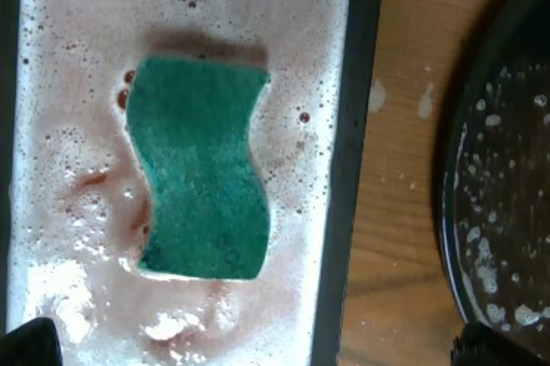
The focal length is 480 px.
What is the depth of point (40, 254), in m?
0.259
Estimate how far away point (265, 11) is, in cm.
26.3
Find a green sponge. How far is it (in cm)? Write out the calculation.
Position in the image: (192, 96)
Opposite edges: (196, 60), (199, 276)
Span in the image = sqrt((199 - 196)^2 + (276 - 60)^2) = 216 px
Physical span ≈ 11.3 cm
Distance = focal length * physical span / span in the image = 480 * 11.3 / 216 = 25.1 cm
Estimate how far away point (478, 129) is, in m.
0.295
